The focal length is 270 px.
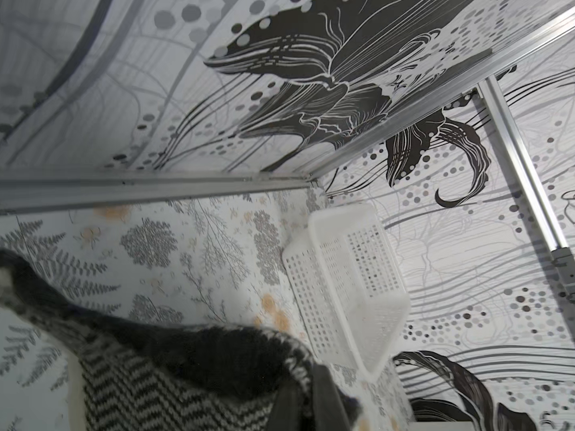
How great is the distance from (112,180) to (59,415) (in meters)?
0.229

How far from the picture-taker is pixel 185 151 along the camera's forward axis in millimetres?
388

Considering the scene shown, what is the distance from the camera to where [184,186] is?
42.5cm

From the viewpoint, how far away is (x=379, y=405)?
0.583m

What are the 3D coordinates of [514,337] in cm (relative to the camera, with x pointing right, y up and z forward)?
(51.6, -25.9, 57.5)

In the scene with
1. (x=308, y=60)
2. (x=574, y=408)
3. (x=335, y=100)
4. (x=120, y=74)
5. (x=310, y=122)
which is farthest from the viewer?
(x=574, y=408)

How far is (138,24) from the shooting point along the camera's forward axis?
0.203 meters

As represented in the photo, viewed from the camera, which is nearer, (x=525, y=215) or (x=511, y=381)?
(x=525, y=215)

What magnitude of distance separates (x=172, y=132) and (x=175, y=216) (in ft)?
0.358

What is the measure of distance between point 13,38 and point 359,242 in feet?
2.167

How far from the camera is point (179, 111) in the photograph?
306 mm

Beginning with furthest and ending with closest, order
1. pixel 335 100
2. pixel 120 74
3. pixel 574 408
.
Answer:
pixel 574 408, pixel 335 100, pixel 120 74

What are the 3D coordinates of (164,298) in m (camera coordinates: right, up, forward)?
(-0.145, -0.094, 0.327)

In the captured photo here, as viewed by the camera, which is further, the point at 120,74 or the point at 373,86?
the point at 373,86

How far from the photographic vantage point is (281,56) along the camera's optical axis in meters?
0.289

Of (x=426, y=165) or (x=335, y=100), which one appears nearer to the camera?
(x=335, y=100)

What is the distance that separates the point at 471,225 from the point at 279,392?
0.673 metres

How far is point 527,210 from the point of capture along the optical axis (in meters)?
0.540

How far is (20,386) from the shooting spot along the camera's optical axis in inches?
8.58

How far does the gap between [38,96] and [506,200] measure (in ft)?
2.451

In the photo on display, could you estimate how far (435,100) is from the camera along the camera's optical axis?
568mm

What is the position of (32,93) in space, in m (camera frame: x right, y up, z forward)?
(-0.195, 0.087, 0.221)

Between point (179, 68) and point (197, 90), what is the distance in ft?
0.117
